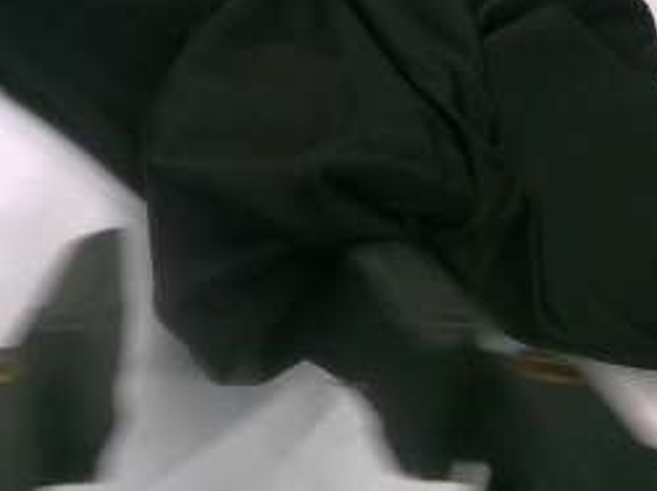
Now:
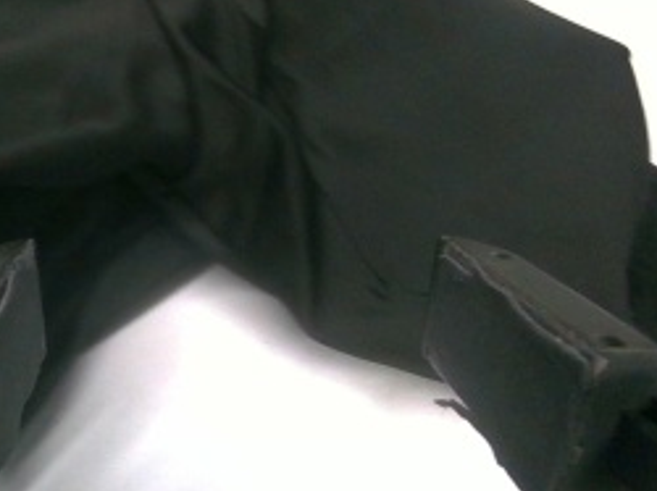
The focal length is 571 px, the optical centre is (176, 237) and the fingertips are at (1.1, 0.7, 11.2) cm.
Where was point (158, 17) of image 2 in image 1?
[422, 92]
